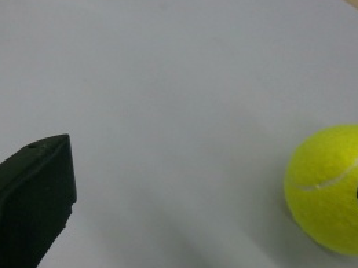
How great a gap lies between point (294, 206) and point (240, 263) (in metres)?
0.044

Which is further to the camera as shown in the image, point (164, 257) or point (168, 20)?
point (168, 20)

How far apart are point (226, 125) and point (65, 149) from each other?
13.7 cm

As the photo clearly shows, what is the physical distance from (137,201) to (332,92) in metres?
0.167

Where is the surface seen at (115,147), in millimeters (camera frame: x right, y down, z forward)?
(-40, 9, 191)

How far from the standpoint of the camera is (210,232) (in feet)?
0.563

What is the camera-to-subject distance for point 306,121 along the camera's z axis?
0.211 metres

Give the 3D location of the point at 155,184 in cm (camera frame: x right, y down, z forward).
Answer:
(-1.4, 3.1, 18.2)

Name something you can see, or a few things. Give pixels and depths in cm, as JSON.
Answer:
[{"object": "ball", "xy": [336, 190], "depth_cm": 13.1}]

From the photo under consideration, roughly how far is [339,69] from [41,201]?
0.241 m

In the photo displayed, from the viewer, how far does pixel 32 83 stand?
0.684 ft

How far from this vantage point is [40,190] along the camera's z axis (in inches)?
2.82

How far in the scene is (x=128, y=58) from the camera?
0.736 ft

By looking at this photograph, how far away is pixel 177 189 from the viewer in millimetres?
182

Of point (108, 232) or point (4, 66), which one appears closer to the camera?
point (108, 232)

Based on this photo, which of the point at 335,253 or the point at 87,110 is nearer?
the point at 335,253

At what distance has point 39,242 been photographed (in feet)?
0.234

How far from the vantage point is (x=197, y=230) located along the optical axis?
0.172 m
